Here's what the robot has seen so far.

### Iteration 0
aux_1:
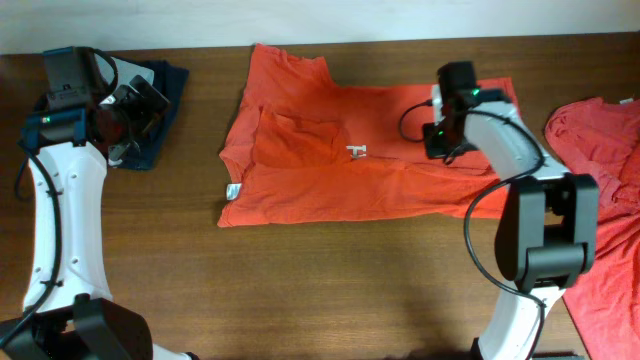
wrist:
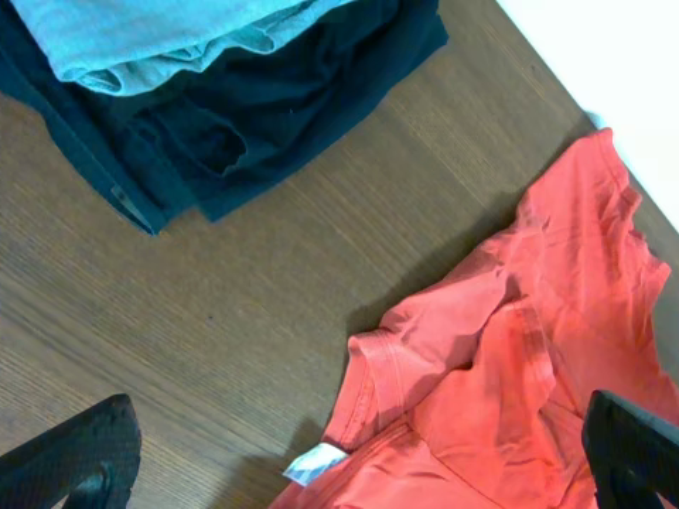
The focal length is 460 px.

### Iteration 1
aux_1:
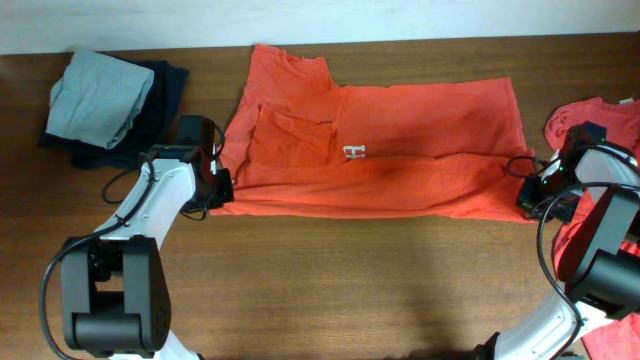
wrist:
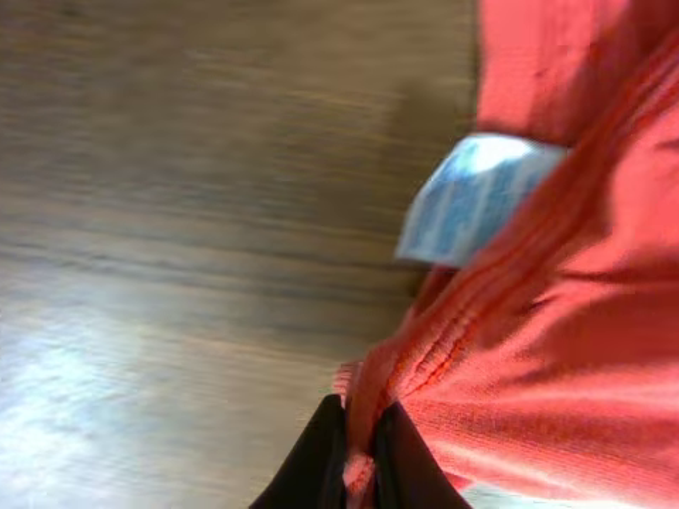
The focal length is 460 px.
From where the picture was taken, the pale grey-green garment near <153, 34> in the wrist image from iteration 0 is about 23.1 cm away.
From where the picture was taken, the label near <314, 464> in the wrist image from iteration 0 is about 31.9 cm away.
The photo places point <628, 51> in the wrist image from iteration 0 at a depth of 34.9 cm.
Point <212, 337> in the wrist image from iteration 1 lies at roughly 13.4 cm from the camera.
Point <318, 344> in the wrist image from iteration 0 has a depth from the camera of 32.8 cm.
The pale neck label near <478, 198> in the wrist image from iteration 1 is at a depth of 11.5 cm.
